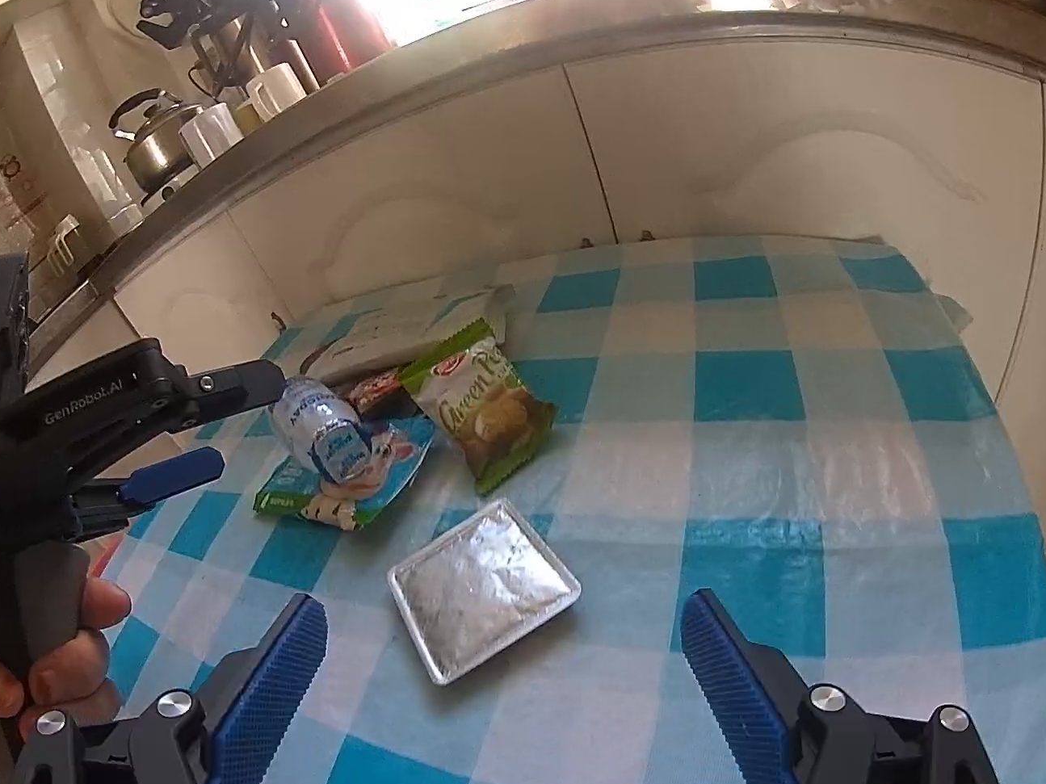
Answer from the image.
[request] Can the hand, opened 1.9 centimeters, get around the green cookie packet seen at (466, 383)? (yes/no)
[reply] no
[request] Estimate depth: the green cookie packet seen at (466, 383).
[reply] 244 millimeters
